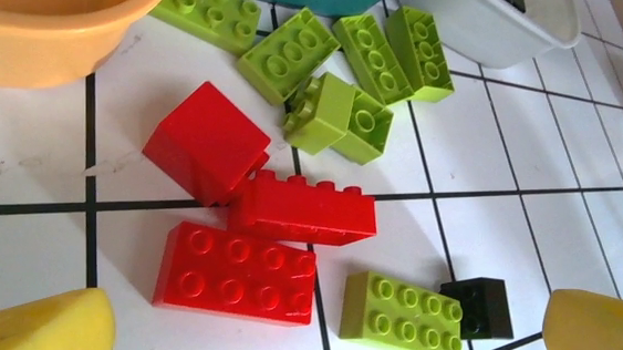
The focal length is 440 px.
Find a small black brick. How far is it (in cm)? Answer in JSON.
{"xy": [479, 308], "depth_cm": 23.4}
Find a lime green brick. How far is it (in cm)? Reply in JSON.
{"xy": [401, 315], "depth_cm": 21.4}
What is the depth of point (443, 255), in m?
0.272
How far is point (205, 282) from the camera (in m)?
0.167
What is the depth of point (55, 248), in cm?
16.3
